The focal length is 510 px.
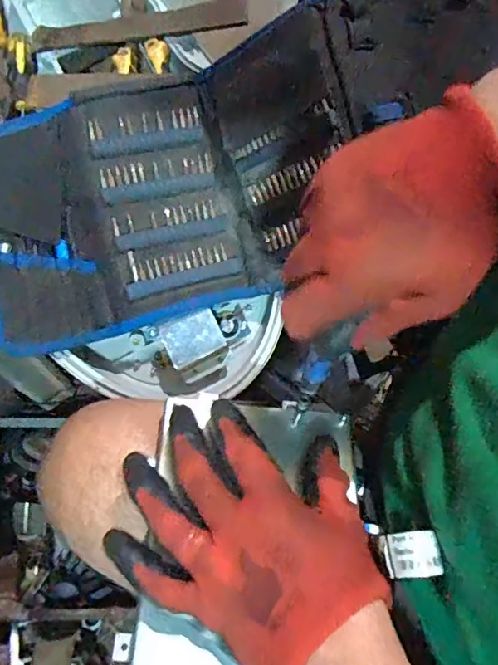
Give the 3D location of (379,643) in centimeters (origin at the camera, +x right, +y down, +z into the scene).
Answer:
(6.3, 15.0, 25.8)

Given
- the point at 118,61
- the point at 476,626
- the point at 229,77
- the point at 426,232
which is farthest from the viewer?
the point at 118,61

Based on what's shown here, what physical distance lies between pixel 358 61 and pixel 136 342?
308mm

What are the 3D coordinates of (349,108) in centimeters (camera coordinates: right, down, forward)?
(7.8, -17.3, 38.1)

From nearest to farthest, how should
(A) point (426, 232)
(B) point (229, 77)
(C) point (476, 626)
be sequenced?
(A) point (426, 232)
(C) point (476, 626)
(B) point (229, 77)

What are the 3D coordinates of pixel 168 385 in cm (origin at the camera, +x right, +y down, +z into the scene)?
(-7.4, 4.8, 47.6)

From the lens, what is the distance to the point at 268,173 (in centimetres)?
43.7

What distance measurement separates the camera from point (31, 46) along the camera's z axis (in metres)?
0.510

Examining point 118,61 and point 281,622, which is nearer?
point 281,622

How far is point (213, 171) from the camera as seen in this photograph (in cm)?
46.3

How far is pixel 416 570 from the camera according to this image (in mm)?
264

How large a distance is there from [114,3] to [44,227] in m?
0.278

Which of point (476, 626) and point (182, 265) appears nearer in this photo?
point (476, 626)

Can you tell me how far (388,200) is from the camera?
217 mm

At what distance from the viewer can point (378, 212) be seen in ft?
0.713

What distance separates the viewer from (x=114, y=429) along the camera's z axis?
378mm

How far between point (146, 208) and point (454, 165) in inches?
11.73

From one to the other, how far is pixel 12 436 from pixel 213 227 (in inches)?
18.36

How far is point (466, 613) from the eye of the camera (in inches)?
10.19

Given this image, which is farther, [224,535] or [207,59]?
[207,59]

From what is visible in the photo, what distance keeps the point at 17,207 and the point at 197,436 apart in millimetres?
283

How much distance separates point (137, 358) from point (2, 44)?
1.210 ft

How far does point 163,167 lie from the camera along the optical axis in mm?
454
